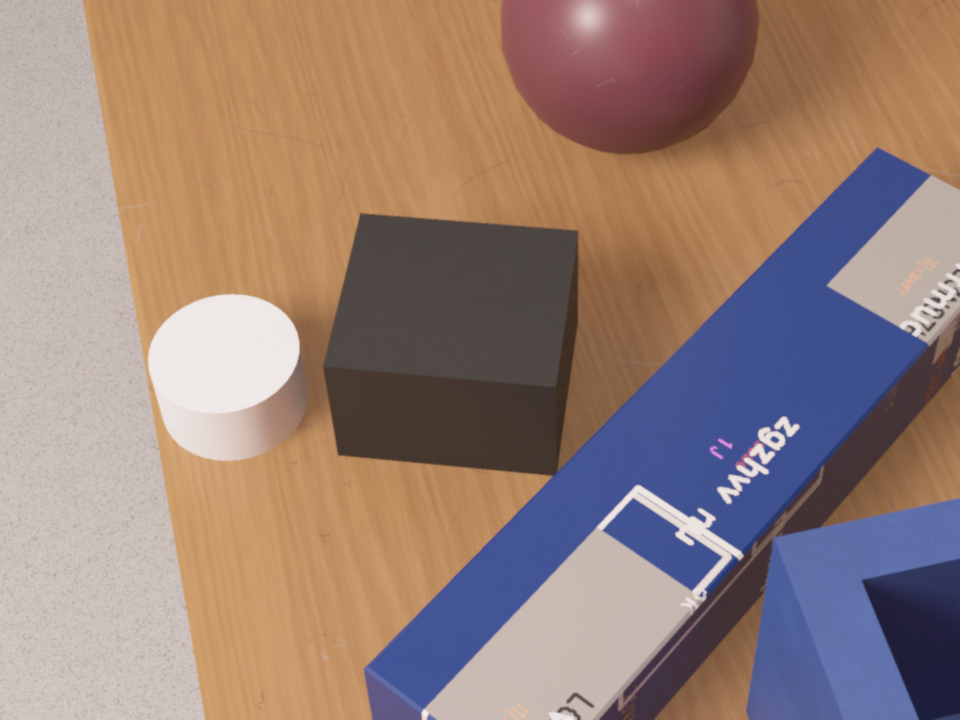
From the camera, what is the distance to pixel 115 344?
137.0cm

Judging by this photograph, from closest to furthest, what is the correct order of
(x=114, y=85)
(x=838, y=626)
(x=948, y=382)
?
1. (x=838, y=626)
2. (x=948, y=382)
3. (x=114, y=85)

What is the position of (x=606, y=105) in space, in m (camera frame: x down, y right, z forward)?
(-0.069, 0.034, 0.505)

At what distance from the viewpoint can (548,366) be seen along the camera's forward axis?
0.453m

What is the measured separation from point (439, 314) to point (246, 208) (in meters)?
0.101

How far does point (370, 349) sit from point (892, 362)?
0.128 meters

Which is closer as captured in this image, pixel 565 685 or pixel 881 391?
pixel 565 685

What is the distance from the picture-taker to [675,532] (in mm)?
427

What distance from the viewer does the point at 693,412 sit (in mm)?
447

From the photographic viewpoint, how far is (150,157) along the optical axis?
55.5 cm

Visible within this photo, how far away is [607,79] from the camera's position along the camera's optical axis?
500mm

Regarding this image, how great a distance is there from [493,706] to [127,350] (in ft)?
3.291

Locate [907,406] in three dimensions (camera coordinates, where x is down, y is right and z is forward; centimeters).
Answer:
(1.2, 10.8, 47.2)

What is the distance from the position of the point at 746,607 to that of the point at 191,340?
157 millimetres

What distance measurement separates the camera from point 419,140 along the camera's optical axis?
555mm

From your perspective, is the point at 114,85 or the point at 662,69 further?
the point at 114,85

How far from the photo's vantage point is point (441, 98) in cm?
56.6

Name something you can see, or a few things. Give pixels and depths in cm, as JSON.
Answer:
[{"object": "block", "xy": [454, 344], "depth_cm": 45.8}]
